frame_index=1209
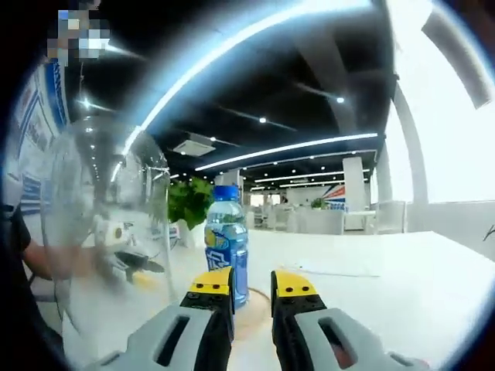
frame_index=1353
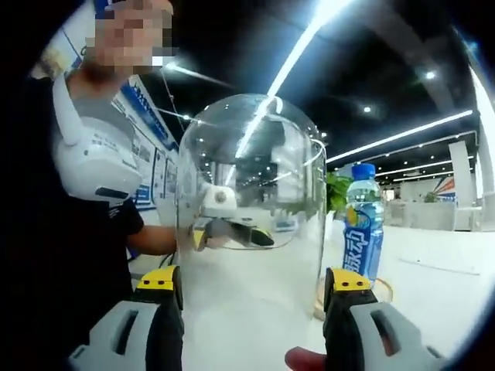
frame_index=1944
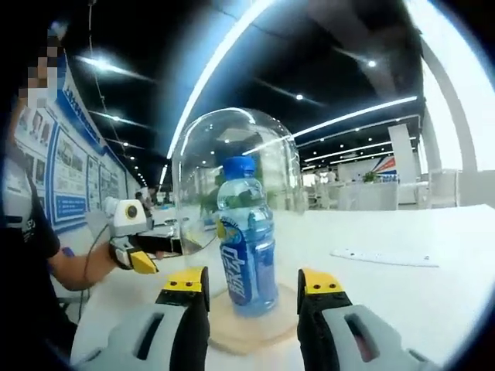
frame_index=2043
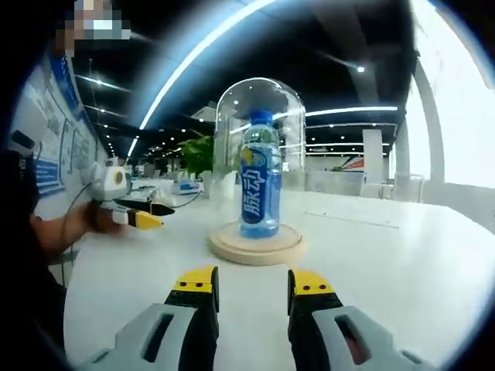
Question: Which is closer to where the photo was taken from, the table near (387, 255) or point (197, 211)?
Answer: The table near (387, 255), by the look of it.

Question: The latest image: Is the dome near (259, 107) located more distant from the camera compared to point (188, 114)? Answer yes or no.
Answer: No.

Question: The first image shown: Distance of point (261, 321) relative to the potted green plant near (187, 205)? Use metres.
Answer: My estimate is 0.53 meters.

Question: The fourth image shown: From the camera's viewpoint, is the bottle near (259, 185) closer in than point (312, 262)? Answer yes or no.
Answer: No.

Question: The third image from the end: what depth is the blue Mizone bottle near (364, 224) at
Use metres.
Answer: Maybe 0.19 meters.

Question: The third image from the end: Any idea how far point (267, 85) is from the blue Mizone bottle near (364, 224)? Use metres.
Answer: Somewhere around 2.83 meters.

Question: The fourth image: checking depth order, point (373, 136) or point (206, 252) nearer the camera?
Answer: Point (206, 252) sits closer.

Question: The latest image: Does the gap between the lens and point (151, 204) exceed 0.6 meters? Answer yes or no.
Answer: No.

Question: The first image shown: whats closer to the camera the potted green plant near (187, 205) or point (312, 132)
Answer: The potted green plant near (187, 205) sits closer.

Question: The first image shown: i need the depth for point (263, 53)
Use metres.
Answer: About 1.65 meters.

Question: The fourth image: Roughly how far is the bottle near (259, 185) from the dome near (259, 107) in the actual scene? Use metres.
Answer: It comes to 0.12 meters.

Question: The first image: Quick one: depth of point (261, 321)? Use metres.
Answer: Close to 0.19 meters.

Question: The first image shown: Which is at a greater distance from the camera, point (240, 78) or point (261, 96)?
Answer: Point (261, 96) sits farther back.

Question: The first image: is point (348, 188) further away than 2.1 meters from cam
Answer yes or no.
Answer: Yes.

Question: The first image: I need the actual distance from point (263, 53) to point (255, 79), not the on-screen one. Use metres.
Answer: I get 0.54 meters.

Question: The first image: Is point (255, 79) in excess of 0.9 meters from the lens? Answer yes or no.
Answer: Yes.

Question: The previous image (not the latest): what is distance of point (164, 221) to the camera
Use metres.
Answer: 1.27 meters.

